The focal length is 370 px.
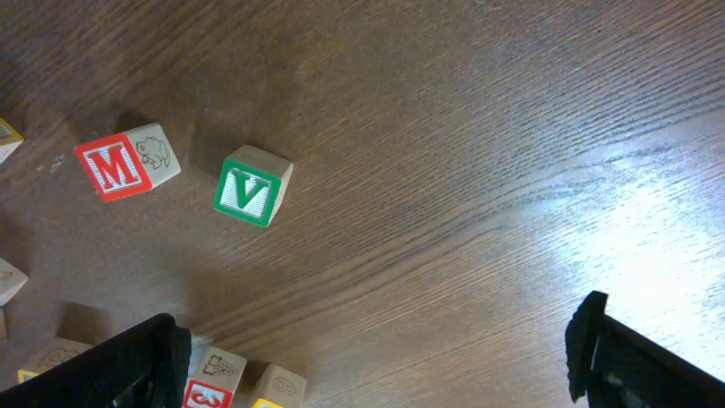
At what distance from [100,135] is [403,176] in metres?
0.174

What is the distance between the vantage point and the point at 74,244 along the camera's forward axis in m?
0.234

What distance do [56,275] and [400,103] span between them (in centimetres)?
25.3

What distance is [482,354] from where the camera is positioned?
0.258m

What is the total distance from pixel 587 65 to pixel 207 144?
205mm

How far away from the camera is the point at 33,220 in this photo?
22.9 cm

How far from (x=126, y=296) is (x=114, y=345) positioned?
0.699ft

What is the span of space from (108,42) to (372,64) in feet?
0.448

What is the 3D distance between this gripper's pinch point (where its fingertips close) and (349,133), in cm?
12.9

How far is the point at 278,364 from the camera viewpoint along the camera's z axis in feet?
0.878

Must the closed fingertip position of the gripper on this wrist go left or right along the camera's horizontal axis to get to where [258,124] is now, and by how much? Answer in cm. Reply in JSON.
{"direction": "left", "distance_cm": 5.5}

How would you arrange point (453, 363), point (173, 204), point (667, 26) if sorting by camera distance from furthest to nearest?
point (453, 363)
point (173, 204)
point (667, 26)

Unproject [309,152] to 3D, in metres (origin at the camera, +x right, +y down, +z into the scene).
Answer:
(-0.028, -0.028, 0.206)

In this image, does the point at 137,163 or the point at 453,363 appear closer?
the point at 137,163

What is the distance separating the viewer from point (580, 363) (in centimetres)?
8.8

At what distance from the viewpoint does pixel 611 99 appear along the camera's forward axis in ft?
0.624

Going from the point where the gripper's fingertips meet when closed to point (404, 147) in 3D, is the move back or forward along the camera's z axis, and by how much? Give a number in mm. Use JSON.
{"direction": "forward", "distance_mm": 109}

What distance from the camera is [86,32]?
18.7 cm

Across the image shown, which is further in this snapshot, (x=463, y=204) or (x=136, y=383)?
(x=463, y=204)

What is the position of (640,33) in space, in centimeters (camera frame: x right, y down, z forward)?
(13.8, -8.3, 17.8)

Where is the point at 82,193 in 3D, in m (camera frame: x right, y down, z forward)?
(-0.168, -0.006, 0.221)

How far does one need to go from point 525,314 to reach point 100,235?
28.0cm

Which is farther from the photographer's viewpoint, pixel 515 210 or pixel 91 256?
pixel 91 256

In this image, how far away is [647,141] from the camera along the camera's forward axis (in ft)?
0.648

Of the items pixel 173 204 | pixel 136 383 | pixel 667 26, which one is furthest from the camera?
pixel 173 204

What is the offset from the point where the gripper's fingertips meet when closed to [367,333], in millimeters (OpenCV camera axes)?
(6, 56, 159)

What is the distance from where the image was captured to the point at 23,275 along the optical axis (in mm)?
245
